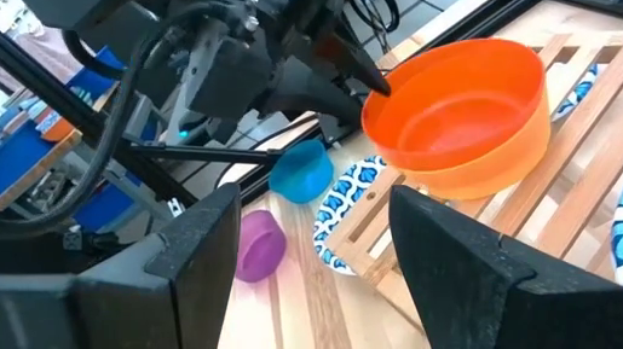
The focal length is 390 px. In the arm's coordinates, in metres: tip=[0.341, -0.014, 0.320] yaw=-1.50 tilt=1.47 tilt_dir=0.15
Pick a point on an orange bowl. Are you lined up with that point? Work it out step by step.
Orange bowl: pixel (463, 121)
Where the gripper would land if lowered straight down: below the image
Offset right in the image ≈ 0.064 m
Offset up in the image ≈ 0.175 m
Image right, in the arm's axes = (cos(yaw), sin(yaw)) = (cos(-1.50), sin(-1.50)) = (0.071, -0.997)
Image up, in the arm's axes = (-sin(yaw), cos(yaw)) = (0.997, 0.071)
Move = offset right * image right + offset up * image up = 0.064 * (0.071, -0.997) + 0.175 * (0.997, 0.071) = (0.179, -0.051) m
Target = tip + move = (0.341, -0.014) + (0.179, -0.051) = (0.520, -0.065) m
Length of the move = sqrt(0.179^2 + (-0.051)^2) = 0.186 m
Lined up (within 0.02 m)? 0.186 >= 0.02, so no
